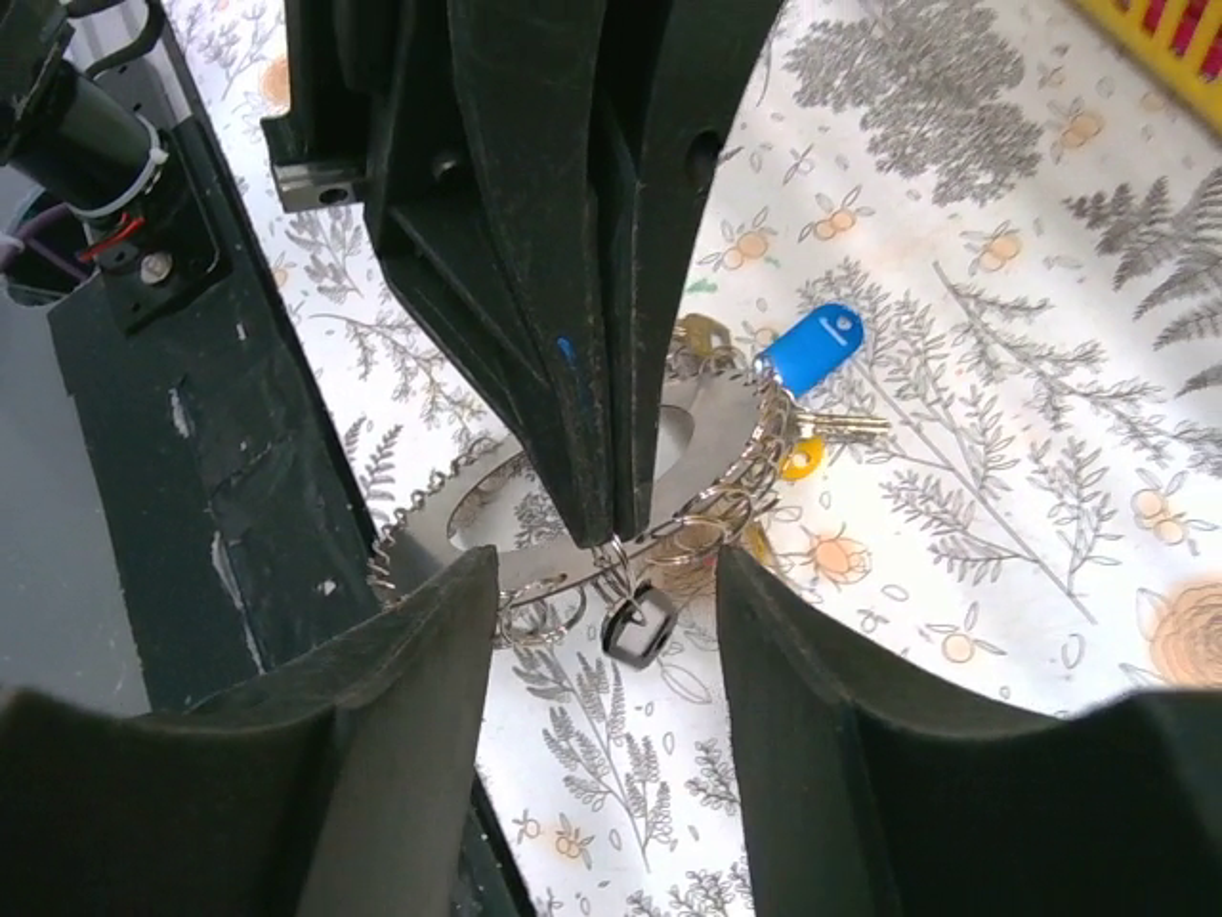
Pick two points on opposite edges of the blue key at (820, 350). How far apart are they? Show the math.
Actual size ~ 2.1 cm
Edge pixels: (798, 323), (835, 367)
Size in the image = sqrt((835 - 798)**2 + (367 - 323)**2) = 57 px
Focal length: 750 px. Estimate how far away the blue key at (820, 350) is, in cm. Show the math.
Depth = focal length * actual size / size in the image = 750 * 2.1 / 57 = 27.6 cm
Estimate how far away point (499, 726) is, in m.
0.28
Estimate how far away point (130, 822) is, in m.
0.04
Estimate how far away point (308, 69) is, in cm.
12.9
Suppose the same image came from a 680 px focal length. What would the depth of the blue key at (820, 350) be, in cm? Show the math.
Depth = focal length * actual size / size in the image = 680 * 2.1 / 57 = 25.1 cm
